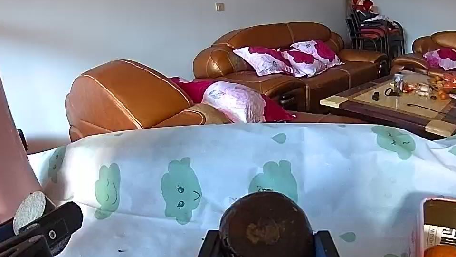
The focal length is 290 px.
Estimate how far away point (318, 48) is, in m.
2.90
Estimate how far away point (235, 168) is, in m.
0.27
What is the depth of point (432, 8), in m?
3.23
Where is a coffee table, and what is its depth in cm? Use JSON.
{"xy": [405, 103], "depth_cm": 154.2}
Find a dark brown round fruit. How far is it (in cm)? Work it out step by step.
Location: (266, 243)
Endpoints: (221, 244), (312, 230)
Size in the image = √((312 − 221)² + (244 − 230)²) = 92 px
True size ≈ 3.5 cm
Distance = focal length × true size ÷ size in the image = 290 × 3.5 ÷ 92 = 11.0 cm
